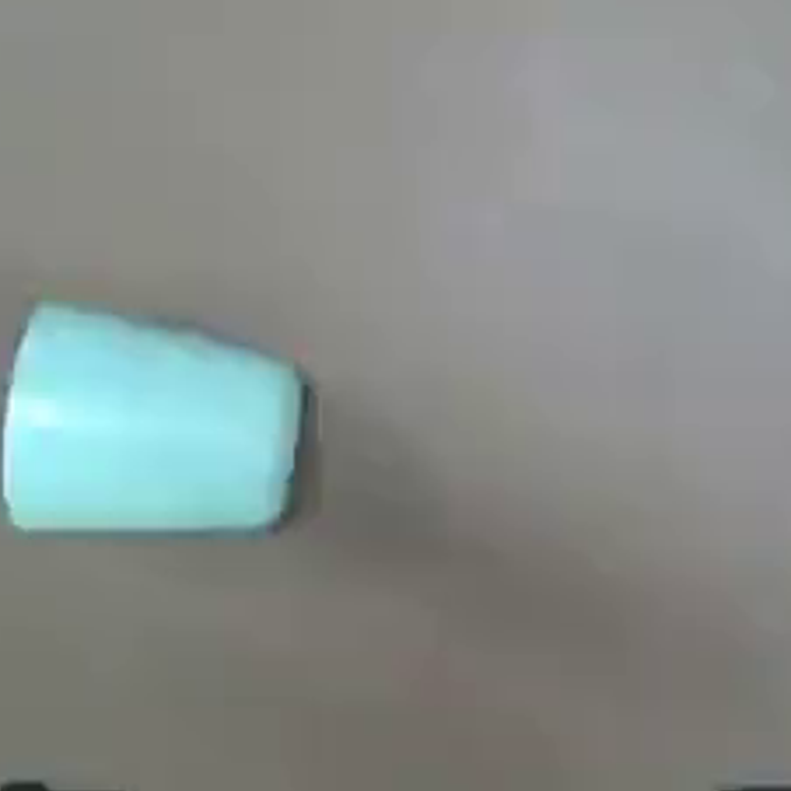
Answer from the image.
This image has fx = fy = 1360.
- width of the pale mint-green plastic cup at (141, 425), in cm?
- 9.0 cm
